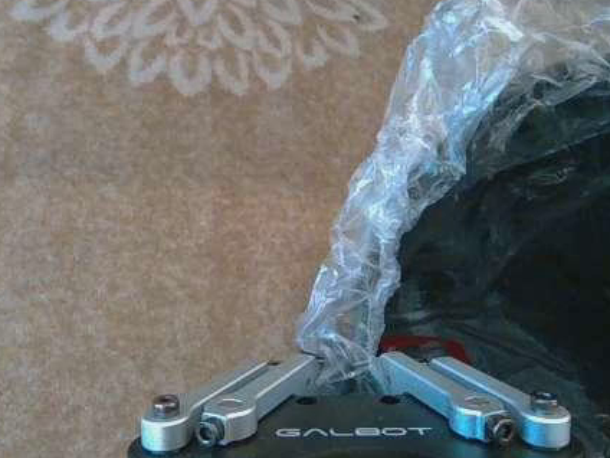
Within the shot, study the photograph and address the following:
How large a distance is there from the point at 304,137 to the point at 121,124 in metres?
0.172

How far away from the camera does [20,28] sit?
0.545 meters

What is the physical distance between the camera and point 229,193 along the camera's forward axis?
513 millimetres

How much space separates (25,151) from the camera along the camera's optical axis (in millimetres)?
493

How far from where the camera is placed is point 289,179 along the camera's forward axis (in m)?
0.532

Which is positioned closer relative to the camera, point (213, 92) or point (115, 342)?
point (115, 342)

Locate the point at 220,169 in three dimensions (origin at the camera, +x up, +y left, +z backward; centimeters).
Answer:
(5.5, 7.7, -52.2)

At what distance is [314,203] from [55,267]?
22.7cm

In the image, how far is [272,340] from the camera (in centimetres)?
46.8

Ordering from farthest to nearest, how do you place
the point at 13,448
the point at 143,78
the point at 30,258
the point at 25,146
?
the point at 143,78 → the point at 25,146 → the point at 30,258 → the point at 13,448

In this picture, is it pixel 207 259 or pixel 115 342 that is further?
pixel 207 259

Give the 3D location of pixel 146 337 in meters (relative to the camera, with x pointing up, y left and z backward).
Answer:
(-0.086, 0.125, -0.448)

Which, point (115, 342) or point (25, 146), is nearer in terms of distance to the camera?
point (115, 342)

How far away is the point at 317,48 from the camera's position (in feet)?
1.977

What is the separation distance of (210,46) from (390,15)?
0.214 metres

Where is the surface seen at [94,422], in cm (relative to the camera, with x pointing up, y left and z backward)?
(-14.2, 15.4, -41.6)

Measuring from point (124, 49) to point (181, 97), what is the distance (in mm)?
79

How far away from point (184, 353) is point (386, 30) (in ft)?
1.357

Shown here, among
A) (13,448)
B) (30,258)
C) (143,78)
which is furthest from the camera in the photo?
(143,78)

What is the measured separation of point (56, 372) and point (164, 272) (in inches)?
4.32

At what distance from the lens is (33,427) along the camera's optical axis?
408mm

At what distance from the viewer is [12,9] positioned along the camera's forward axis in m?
0.552

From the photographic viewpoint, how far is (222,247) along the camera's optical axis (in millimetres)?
491
